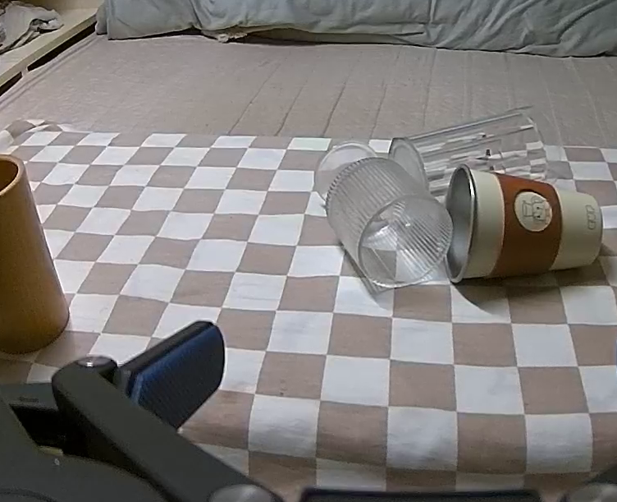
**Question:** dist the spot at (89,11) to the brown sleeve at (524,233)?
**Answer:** About 1149 millimeters apart.

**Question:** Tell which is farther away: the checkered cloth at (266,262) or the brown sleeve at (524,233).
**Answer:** The checkered cloth, by depth.

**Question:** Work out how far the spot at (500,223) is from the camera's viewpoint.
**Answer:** Roughly 384 millimeters from the viewpoint.

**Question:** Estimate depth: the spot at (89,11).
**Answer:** Estimated at 1206 millimeters.

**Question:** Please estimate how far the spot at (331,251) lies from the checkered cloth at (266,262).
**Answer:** They're about 51 millimeters apart.

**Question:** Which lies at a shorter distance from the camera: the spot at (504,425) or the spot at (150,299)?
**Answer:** The spot at (504,425) is closer to the camera.

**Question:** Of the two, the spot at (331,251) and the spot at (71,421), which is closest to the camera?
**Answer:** That's the spot at (71,421).

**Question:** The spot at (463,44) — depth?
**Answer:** Somewhere near 1067 millimeters.

